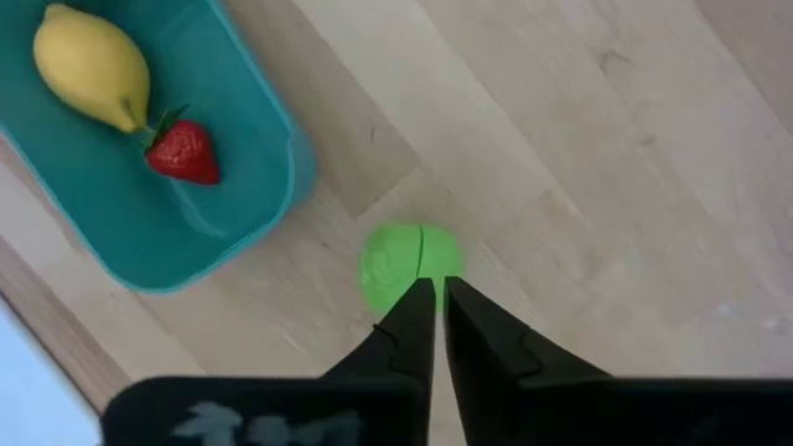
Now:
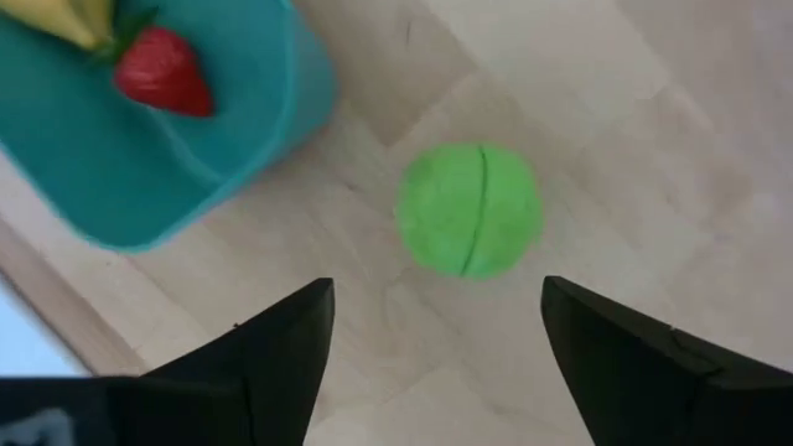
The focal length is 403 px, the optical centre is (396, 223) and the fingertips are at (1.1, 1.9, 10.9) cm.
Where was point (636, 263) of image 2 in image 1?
[537, 312]
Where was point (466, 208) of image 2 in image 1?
[407, 270]
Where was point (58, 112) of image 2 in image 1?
[99, 179]
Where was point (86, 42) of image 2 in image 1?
[127, 128]
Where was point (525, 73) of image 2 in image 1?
[456, 170]
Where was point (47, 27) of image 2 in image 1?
[97, 116]
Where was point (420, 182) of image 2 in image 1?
[375, 248]
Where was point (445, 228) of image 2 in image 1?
[393, 285]
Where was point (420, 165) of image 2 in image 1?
[377, 235]
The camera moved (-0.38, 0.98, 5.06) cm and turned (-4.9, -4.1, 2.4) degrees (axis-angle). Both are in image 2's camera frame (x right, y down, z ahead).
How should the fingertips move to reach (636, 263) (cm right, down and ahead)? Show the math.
Same point in image 1: (537, 312)
Lens distortion: small
Corrected for the turn = (537, 312) rotated by (4.9, 4.1, -2.4) degrees = (571, 272)
Parallax in x = 571 − 636 = -65 px
Pixels from centre = 571 − 396 = 175 px
Depth = (focal length × move right − pixels from centre × move ahead) / parallax = (403 × (-0.38) − 175 × 5.06) / (-65) = (-153.14 − 885.5) / (-65) = -1038.64 / (-65) = 16.0 cm
Right of the camera = (x − centre x) × depth / focal length = (636 − 396) × 16.0 / 403 = 9.5 cm
Down from the camera = (y − centre y) × depth / focal length = (263 − 223) × 16.0 / 403 = 1.6 cm
From the fingertips = (right, down, depth) − fingertips = (9.5, 1.6, 16.0) − (1.1, 1.9, 10.9) = (8.4, -0.3, 5.1) cm
Between the fingers? no
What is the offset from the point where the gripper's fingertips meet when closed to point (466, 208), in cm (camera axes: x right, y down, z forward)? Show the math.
Same point in image 1: (407, 270)
Lens distortion: small
Corrected for the turn = (407, 270) rotated by (4.9, 4.1, -2.4) degrees = (437, 234)
Parallax in x = 437 − 466 = -29 px
Pixels from centre = 437 − 396 = 41 px
Depth = (focal length × move right − pixels from centre × move ahead) / parallax = (403 × (-0.38) − 41 × 5.06) / (-29) = (-153.14 − 207.46) / (-29) = -360.6 / (-29) = 12.4 cm
Right of the camera = (x − centre x) × depth / focal length = (466 − 396) × 12.4 / 403 = 2.2 cm
Down from the camera = (y − centre y) × depth / focal length = (208 − 223) × 12.4 / 403 = -0.5 cm
From the fingertips = (right, down, depth) − fingertips = (2.2, -0.5, 12.4) − (1.1, 1.9, 10.9) = (1.1, -2.4, 1.5) cm
Between the fingers? no
